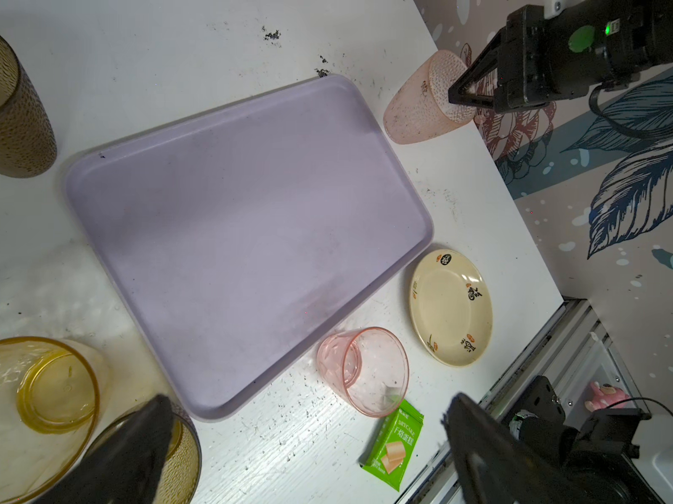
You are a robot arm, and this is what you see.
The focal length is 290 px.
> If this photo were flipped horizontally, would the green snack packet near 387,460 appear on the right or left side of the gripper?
left
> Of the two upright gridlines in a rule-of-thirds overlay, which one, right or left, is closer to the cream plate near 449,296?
right
